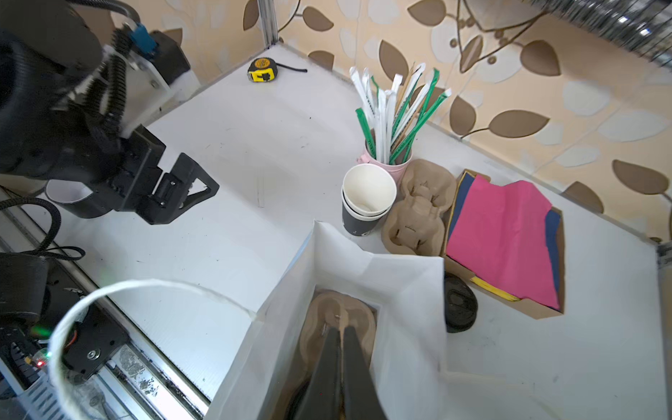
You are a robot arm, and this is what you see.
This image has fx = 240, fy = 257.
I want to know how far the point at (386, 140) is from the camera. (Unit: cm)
44.1
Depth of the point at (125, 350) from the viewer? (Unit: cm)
37.6
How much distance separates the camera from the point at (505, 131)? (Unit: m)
0.584
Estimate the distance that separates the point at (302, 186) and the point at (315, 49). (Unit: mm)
457
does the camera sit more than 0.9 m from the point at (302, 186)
No
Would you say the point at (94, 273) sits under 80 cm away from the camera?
Yes
